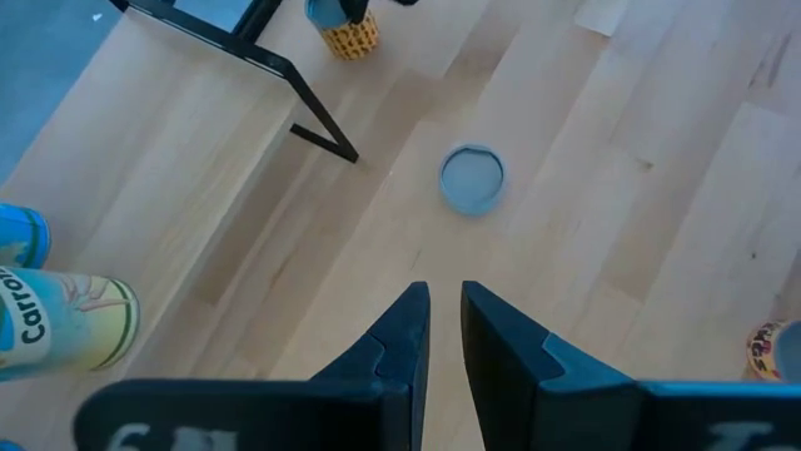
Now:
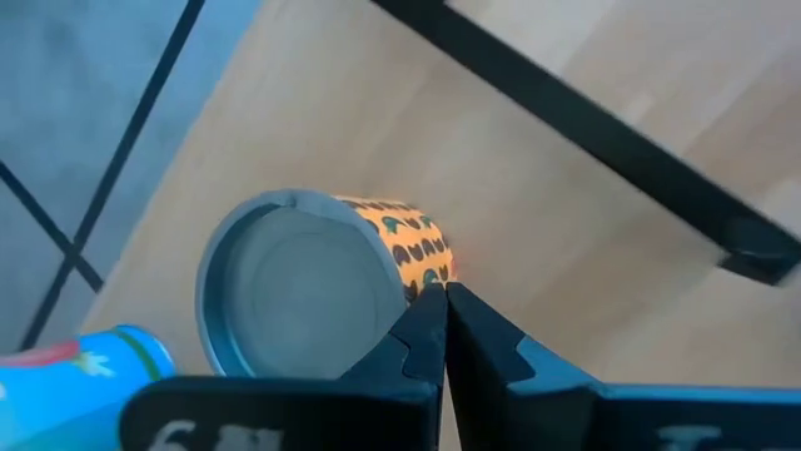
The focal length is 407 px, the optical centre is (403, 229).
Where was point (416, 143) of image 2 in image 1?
[186, 76]
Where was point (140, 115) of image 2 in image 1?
hidden
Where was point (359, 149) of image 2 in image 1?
[161, 84]
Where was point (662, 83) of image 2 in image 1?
[358, 87]
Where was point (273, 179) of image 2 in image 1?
[117, 105]
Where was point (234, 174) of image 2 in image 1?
[95, 107]
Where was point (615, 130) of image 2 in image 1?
[237, 40]
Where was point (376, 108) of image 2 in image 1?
[169, 65]
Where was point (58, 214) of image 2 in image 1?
out of view
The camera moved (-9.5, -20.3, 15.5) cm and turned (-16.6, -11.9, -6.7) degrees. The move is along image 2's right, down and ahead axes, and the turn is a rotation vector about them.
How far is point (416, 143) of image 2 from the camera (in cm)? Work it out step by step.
Same point in image 1: (186, 76)
Lens distortion: small
With the camera's turn undone = (186, 76) rotated by (16.6, 11.9, 6.7) degrees = (286, -81)
Shift in y = -81 - 143 = -224 px
Pixels from centre = -81 - 229 = -310 px
Depth = (focal length × move down - pixels from centre × move ahead) / shift = (407 × (-20.3) - (-310) × 15.5) / (-224) = (-8262.1 - (-4805)) / (-224) = -3457.1 / (-224) = 15.4 cm
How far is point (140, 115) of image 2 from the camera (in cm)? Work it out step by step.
Same point in image 1: hidden, so can't triangulate
Depth ≈ 155.9 cm
